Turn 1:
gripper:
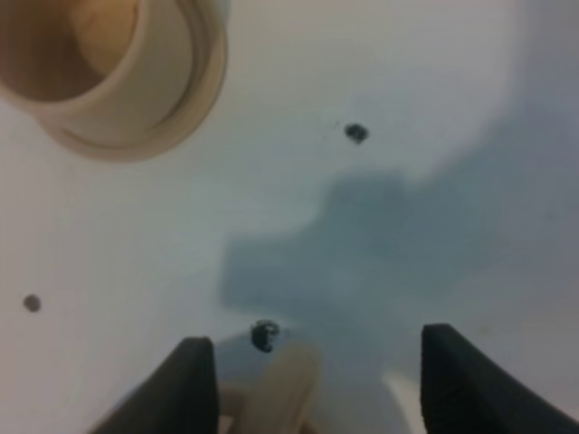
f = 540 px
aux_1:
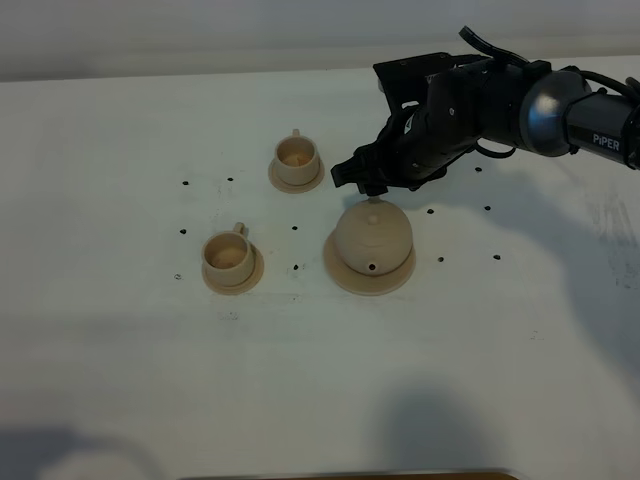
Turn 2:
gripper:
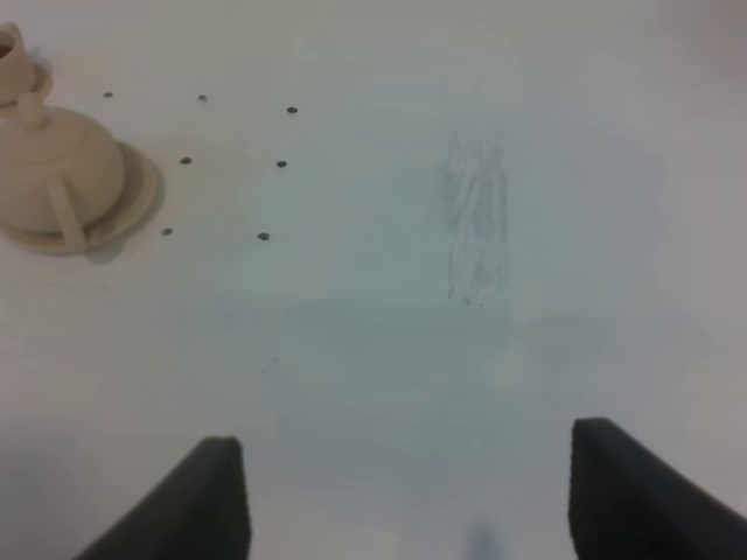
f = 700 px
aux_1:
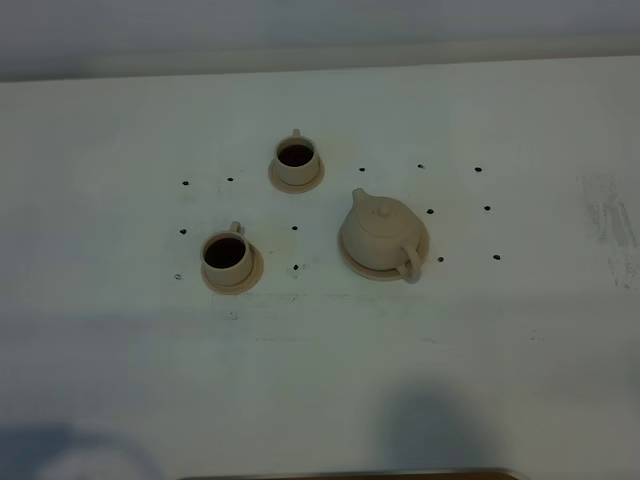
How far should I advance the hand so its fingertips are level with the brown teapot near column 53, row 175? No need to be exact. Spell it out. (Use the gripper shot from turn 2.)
Thirty-three centimetres.
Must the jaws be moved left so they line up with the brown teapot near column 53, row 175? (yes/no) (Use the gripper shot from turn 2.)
Yes.
